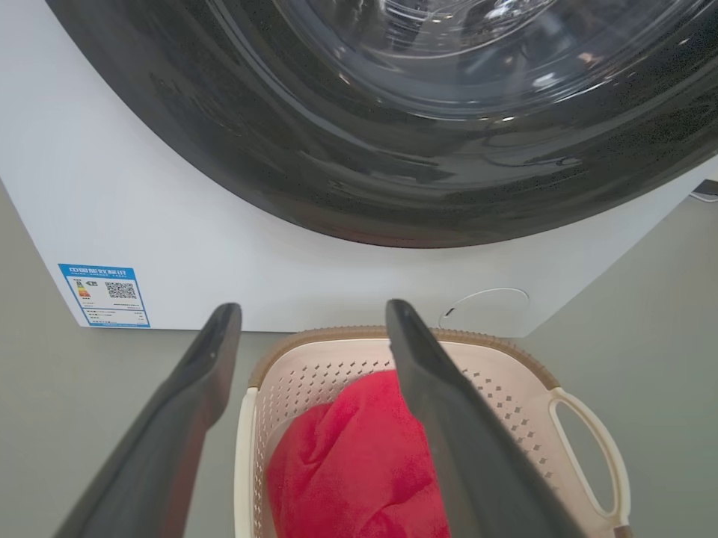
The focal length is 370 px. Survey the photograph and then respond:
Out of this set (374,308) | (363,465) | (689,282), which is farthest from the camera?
(689,282)

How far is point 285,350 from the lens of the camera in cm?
31.5

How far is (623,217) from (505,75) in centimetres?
21.5

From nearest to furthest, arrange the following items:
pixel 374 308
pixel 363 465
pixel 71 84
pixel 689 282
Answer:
pixel 71 84
pixel 363 465
pixel 374 308
pixel 689 282

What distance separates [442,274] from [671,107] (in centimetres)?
22.4

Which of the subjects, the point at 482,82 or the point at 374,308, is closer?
the point at 482,82

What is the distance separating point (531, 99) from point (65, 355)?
516mm

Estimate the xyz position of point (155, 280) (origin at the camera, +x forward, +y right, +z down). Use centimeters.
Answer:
(34.3, -20.3, 1.2)

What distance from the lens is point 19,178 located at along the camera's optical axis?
234 millimetres

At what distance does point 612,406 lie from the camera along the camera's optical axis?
535 millimetres

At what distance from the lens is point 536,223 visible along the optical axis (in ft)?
1.018

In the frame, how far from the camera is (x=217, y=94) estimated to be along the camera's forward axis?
0.196m

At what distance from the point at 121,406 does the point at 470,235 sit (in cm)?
38.9

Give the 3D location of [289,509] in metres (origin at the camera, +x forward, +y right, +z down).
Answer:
(0.304, -0.059, 0.203)

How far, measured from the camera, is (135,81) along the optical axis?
0.178m

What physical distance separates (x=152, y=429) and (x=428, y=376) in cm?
5.3

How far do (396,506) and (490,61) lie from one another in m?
0.341

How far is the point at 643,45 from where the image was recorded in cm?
23.6

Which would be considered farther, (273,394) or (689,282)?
(689,282)

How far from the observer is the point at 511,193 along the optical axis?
0.286 metres

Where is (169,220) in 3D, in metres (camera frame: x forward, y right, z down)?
(0.286, -0.158, -0.041)

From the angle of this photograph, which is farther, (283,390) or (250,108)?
(283,390)

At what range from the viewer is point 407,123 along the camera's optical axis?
0.812 feet
